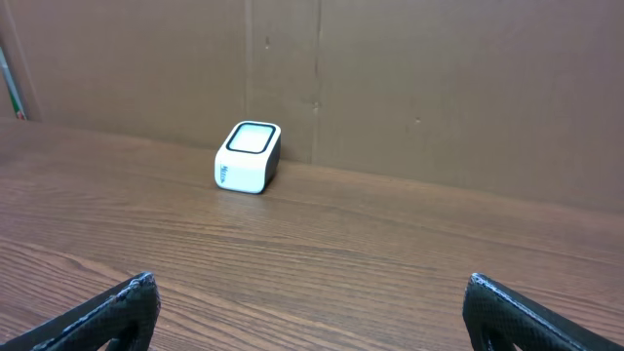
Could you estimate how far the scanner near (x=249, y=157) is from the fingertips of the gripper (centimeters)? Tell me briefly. The straight-line distance between the gripper tips and the scanner near (x=249, y=157) is 44.3 cm.
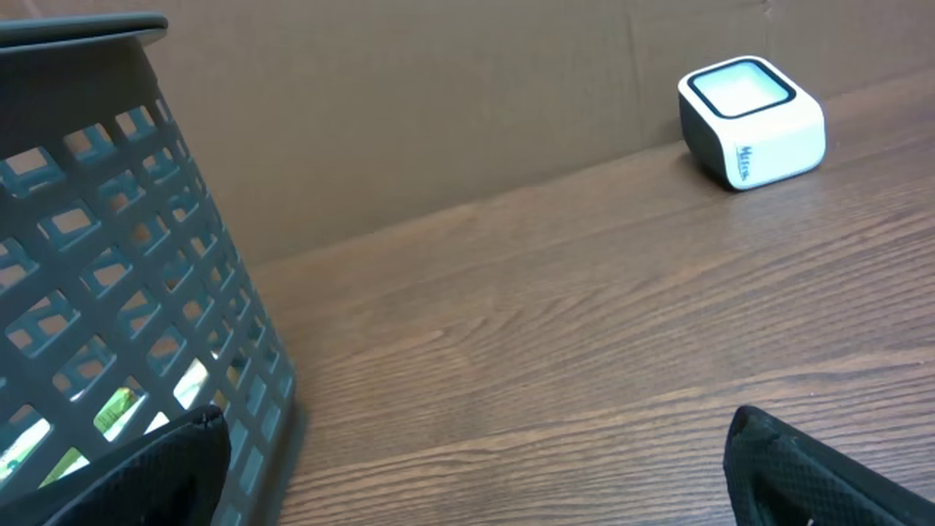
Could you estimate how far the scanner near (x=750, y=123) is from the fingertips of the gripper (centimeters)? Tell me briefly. The straight-line distance between the gripper tips and the scanner near (x=750, y=123) is 44.4 cm.
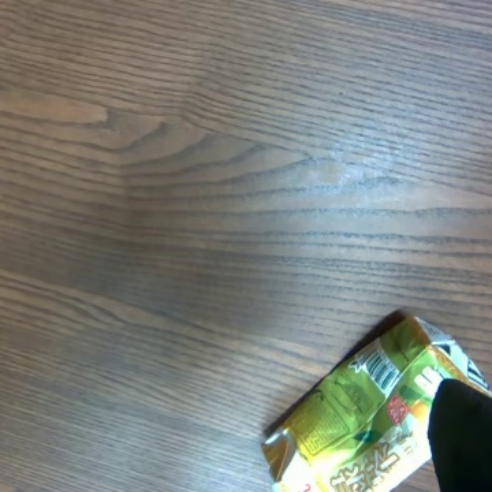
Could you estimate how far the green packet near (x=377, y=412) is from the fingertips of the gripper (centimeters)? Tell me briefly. The straight-line distance between the gripper tips and the green packet near (x=377, y=412) is 20.0 cm.
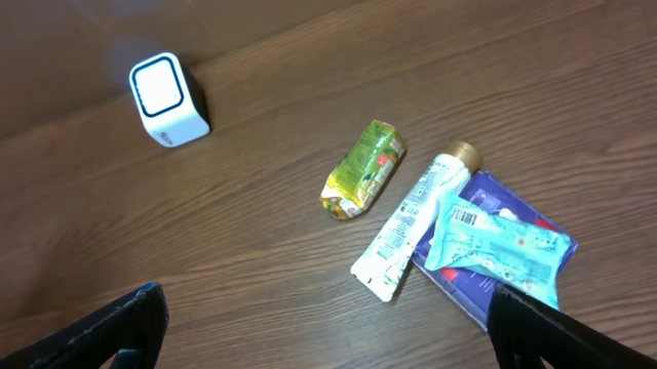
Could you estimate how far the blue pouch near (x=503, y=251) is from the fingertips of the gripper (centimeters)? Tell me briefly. The straight-line distance between the gripper tips and the blue pouch near (x=503, y=251) is 28.5 cm.
